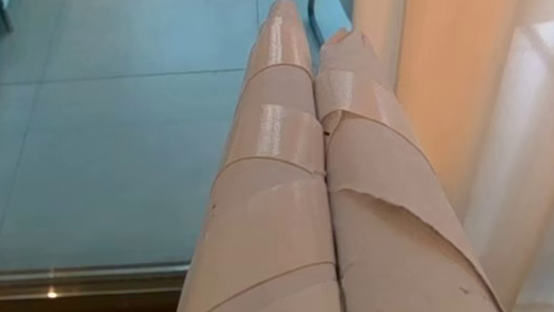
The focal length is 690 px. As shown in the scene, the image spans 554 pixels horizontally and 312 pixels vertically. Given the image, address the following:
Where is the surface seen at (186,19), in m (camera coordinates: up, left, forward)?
(0.174, 0.114, 0.869)

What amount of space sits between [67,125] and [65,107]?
0.037 m

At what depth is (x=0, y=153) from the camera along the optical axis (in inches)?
41.49

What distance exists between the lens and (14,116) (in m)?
0.991

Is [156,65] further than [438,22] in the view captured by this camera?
Yes

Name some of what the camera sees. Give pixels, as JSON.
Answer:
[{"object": "door glass", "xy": [124, 124]}]

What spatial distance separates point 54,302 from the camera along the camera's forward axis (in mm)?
1323

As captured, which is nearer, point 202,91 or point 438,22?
point 438,22

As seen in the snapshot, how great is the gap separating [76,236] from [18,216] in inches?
4.24

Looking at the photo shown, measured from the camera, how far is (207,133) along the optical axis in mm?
1034

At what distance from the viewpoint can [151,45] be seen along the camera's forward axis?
35.31 inches

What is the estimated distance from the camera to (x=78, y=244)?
1254 millimetres

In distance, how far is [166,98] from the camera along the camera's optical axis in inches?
38.36

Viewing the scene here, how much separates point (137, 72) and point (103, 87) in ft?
0.191

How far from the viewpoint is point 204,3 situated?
85.1 cm

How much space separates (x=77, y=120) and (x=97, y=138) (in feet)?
0.156

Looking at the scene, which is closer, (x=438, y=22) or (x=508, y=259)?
(x=438, y=22)

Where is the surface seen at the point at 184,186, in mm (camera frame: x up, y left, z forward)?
(-48, 150, 1132)
